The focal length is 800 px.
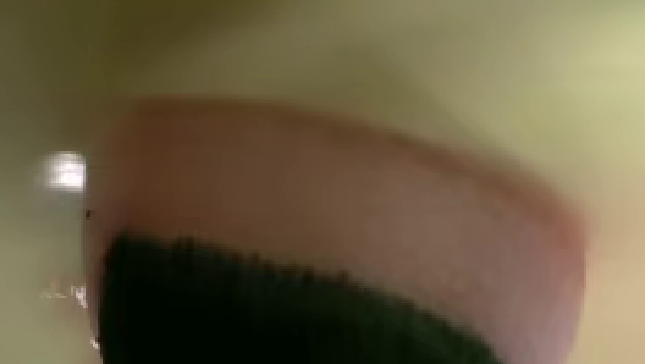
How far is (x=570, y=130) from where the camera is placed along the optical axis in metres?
0.090

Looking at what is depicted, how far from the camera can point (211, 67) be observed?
0.264 ft

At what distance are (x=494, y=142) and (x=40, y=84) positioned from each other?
4.9cm

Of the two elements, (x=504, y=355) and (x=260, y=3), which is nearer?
(x=260, y=3)

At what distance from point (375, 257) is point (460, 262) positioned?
1.1 centimetres

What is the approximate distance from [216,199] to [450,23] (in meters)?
0.029

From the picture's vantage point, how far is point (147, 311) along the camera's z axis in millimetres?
82

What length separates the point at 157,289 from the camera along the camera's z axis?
8.1 centimetres

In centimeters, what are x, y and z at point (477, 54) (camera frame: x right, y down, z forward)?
(1.5, -1.3, 8.3)

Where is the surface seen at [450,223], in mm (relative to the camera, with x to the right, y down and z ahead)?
(14, 4, 90)

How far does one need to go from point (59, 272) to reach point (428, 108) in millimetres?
46

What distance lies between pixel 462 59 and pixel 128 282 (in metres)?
0.042

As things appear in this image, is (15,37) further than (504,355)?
No

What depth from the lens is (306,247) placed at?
0.083 meters

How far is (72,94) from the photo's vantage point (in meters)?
0.081

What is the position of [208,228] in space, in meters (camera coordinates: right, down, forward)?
(-0.012, 0.005, 0.081)

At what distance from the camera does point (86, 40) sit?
0.078 meters

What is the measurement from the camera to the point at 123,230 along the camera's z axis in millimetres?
82

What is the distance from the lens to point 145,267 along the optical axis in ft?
0.268
